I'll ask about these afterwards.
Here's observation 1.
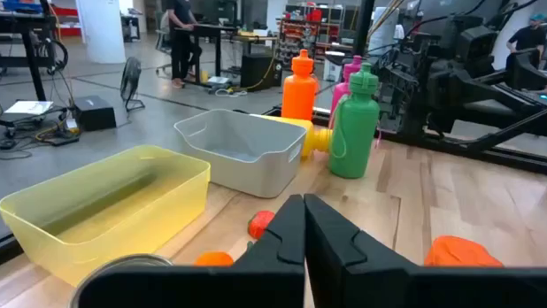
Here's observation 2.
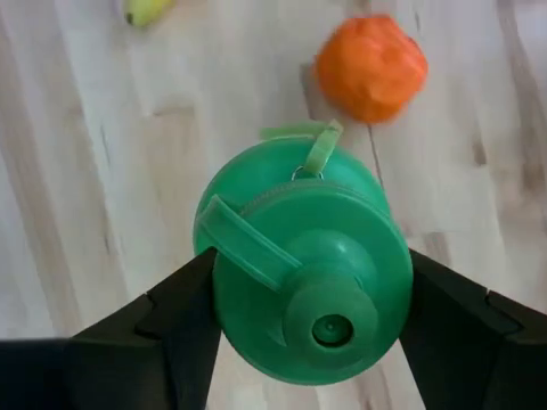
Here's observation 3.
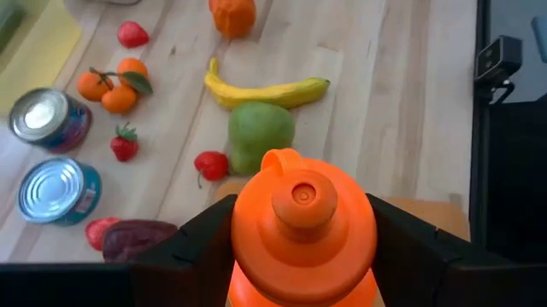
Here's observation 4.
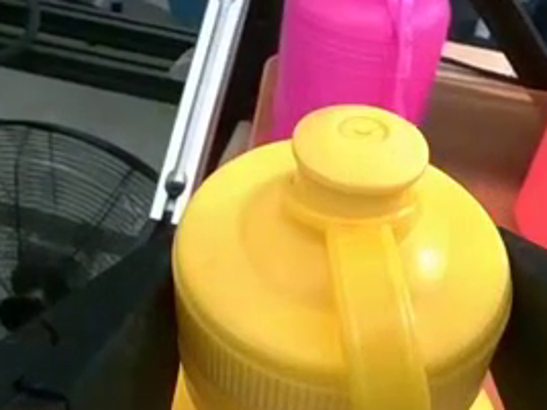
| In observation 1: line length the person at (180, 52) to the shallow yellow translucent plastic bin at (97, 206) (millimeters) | 4252 |
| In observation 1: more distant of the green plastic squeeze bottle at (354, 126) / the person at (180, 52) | person |
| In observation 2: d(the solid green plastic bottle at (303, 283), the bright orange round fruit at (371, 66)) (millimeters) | 199 |
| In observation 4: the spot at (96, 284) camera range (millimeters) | 86 |
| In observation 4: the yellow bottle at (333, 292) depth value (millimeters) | 83 |
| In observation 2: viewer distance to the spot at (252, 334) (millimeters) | 81 |
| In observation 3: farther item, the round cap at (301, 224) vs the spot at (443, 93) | spot at (443, 93) |
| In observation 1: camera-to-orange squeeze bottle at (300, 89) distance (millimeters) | 628 |
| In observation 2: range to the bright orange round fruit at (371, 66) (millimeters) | 231 |
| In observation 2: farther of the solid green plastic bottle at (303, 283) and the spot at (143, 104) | spot at (143, 104) |
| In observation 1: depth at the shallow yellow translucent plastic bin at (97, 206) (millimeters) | 366 |
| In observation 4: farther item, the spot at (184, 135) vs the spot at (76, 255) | spot at (76, 255) |
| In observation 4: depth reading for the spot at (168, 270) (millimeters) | 93 |
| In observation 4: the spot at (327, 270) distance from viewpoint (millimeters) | 84 |
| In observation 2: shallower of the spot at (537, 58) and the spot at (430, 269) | spot at (430, 269) |
